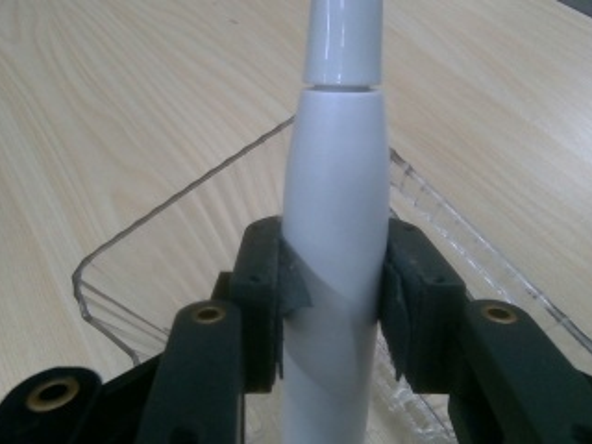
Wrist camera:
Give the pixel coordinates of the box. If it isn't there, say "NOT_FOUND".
(180, 243)
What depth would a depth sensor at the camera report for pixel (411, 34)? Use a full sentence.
The z-distance from the camera to pixel (411, 34) is 30.4 centimetres.
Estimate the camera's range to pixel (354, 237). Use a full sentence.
Pixel (354, 237) appears at a camera distance of 7.5 centimetres.
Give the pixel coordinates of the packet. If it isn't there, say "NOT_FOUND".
NOT_FOUND
